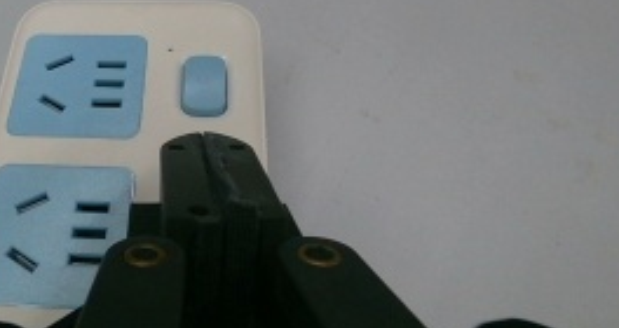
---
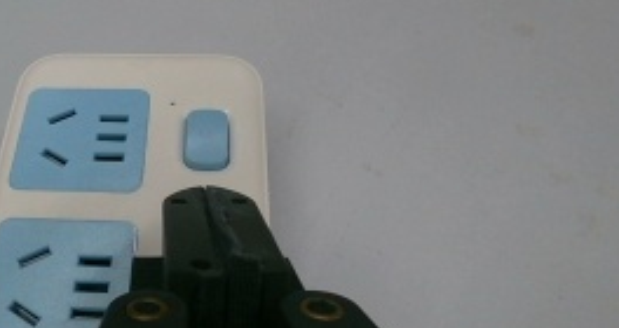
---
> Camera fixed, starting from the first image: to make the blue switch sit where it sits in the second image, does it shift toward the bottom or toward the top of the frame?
toward the bottom
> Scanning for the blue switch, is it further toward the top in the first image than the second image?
yes
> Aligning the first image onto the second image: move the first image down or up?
down
